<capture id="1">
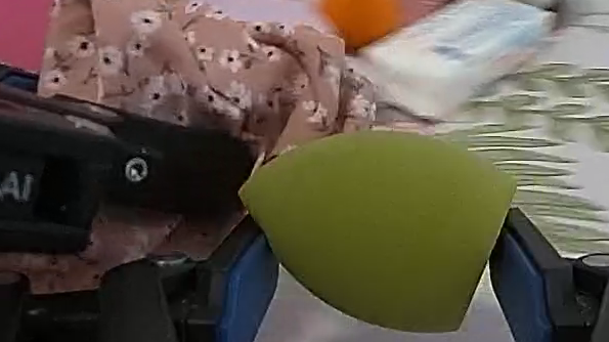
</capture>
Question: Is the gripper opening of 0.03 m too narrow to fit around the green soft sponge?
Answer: yep

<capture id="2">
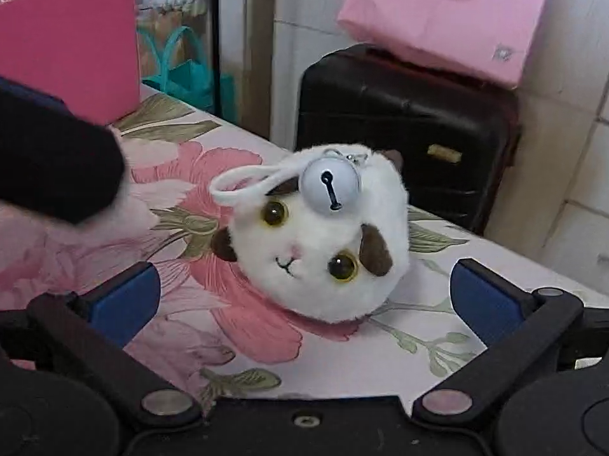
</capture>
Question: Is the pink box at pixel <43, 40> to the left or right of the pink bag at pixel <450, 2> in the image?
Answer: left

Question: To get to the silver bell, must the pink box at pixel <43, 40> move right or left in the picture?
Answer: right

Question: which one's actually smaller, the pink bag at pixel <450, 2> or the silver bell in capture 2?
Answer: silver bell

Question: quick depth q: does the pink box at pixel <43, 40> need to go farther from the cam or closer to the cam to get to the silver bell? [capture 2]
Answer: closer

